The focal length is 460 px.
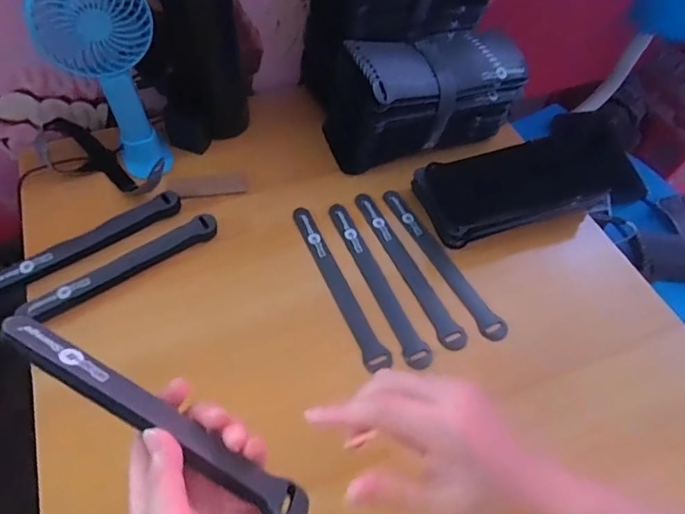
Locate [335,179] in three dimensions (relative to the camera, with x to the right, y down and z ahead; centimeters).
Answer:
(-1.0, -9.5, 56.2)

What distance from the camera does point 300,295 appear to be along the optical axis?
477 millimetres

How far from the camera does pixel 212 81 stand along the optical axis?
527 millimetres

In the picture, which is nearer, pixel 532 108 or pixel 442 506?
pixel 442 506

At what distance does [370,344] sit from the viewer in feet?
1.46

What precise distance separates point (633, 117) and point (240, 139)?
107.3 cm

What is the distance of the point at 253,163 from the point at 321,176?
0.282 ft

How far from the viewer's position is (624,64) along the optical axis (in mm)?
813

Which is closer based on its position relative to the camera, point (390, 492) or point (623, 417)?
point (390, 492)

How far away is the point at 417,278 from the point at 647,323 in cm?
26.5

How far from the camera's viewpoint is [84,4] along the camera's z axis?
0.41 metres

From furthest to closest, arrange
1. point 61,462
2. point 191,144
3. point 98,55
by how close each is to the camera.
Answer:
1. point 191,144
2. point 98,55
3. point 61,462

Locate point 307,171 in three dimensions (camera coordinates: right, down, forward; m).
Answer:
(-0.045, -0.105, 0.565)

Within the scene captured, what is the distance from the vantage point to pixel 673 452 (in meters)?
0.55

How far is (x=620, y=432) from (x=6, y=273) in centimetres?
71.1

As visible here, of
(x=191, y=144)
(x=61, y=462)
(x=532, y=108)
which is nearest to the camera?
(x=61, y=462)

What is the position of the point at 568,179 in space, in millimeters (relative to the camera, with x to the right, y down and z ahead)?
(373, -129, 785)

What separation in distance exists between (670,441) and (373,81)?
1.714 feet

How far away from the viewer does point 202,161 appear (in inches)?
22.26

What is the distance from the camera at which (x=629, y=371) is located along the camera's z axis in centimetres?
56.2

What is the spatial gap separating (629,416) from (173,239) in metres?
0.57

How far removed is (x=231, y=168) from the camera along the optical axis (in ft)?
1.84

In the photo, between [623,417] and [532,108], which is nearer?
[623,417]
